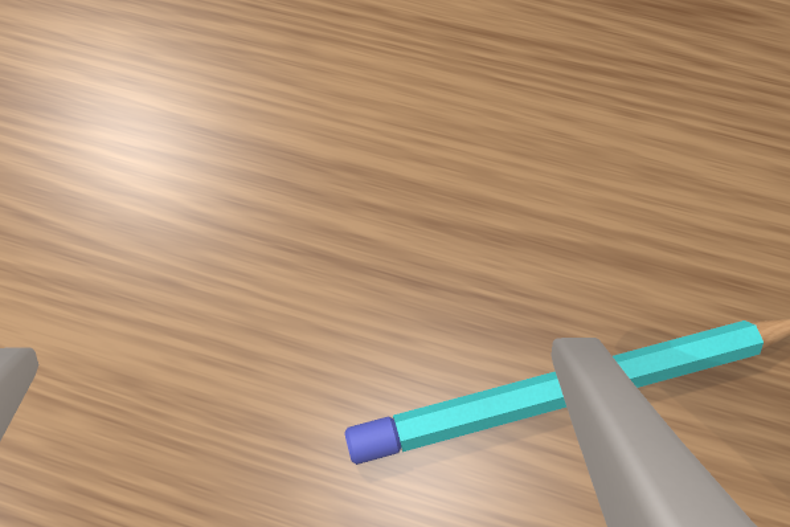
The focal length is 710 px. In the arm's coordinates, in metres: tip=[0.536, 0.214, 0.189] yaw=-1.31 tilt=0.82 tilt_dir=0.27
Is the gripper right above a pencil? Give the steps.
Pencil: at (548, 393)
Going straight down, the gripper lands at: (335, 426)
Error right in the image ≈ 0.051 m
Error up in the image ≈ 0.006 m
Image right, in the arm's axes = (cos(yaw), sin(yaw)) = (cos(-1.31), sin(-1.31)) = (0.258, -0.966)
Image up, in the arm's axes = (-sin(yaw), cos(yaw)) = (0.966, 0.258)
Move = error right * image right + error up * image up = 0.051 * (0.258, -0.966) + 0.006 * (0.966, 0.258) = (0.019, -0.048) m
Target = tip + move = (0.536, 0.214) + (0.019, -0.048) = (0.555, 0.166) m
Distance to move = sqrt(0.019^2 + (-0.048)^2) = 0.052 m
Lined up (within 0.02 m)? 0.052 >= 0.02, so no
